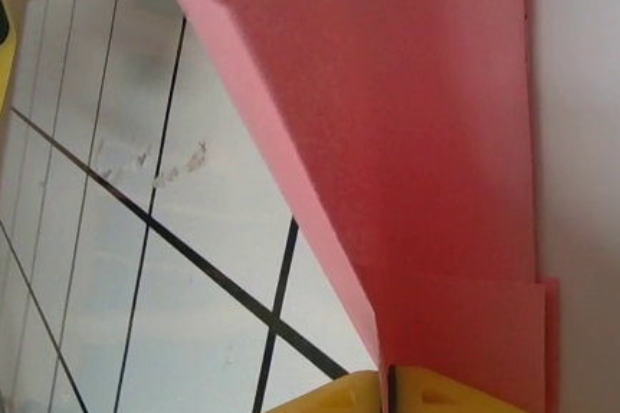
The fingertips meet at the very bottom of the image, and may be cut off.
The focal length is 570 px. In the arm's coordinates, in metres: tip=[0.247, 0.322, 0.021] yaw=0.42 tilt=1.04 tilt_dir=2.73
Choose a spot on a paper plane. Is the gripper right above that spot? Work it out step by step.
Paper plane: at (379, 84)
Going straight down, the gripper lands at: (436, 395)
Error right in the image ~ 0.006 m, ignoring height (the point only appears left of the landing spot because of the viewpoint)
Error up in the image ~ 0.052 m
Image right, in the arm's axes = (cos(yaw), sin(yaw)) = (cos(0.42), sin(0.42)) = (0.913, 0.408)
Image up, in the arm's axes = (-sin(yaw), cos(yaw)) = (-0.408, 0.913)
Move = error right * image right + error up * image up = 0.006 * (0.913, 0.408) + 0.052 * (-0.408, 0.913) = (-0.016, 0.050) m
Target = tip + move = (0.247, 0.322) + (-0.016, 0.050) = (0.231, 0.372) m
Length of the move = sqrt((-0.016)**2 + 0.050**2) = 0.052 m
Lined up (within 0.02 m)? 0.052 >= 0.02, so no
